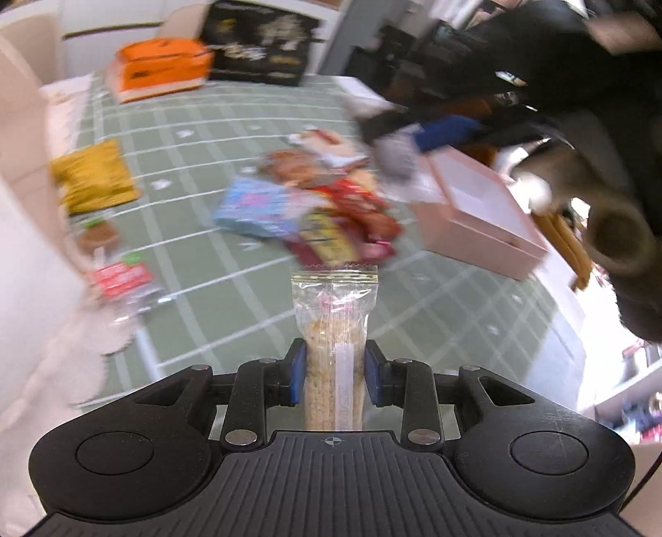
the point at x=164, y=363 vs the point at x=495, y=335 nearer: the point at x=164, y=363
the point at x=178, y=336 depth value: 8 in
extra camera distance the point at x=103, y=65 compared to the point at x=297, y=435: 24 in
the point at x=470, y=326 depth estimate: 12 in
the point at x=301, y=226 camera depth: 11 in
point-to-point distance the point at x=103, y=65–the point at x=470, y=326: 51 in
